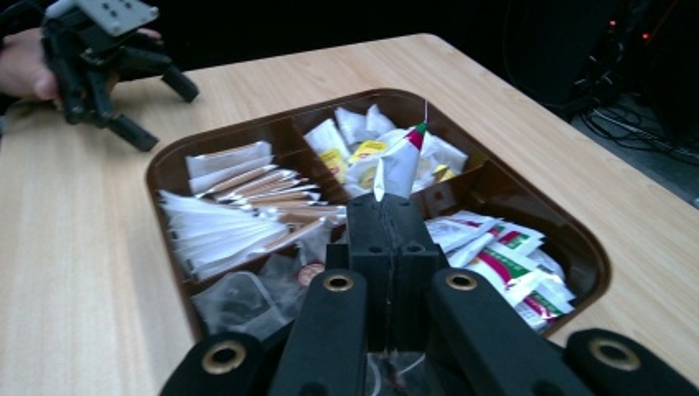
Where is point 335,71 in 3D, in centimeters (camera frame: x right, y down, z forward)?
(-1.9, -17.6, 50.1)

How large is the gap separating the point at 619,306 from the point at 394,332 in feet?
0.948

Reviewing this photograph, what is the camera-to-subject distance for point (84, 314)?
246 millimetres

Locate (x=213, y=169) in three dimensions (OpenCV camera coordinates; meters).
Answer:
(-0.111, -0.023, 0.294)

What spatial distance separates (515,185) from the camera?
28.7 cm

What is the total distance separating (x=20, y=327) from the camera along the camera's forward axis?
238 millimetres

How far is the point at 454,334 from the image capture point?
0.060 meters

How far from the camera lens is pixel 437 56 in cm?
55.6

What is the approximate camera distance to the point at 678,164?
1.466 metres

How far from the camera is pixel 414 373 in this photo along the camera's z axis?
18.7 centimetres

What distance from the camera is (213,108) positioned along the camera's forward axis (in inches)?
16.58

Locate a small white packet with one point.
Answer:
[398, 165]

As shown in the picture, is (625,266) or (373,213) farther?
(625,266)

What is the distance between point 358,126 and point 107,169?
245 millimetres

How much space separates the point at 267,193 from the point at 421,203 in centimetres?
12.2

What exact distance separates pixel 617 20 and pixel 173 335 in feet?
6.613

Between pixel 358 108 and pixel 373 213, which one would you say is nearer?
pixel 373 213

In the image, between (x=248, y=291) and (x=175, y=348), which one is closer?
(x=248, y=291)
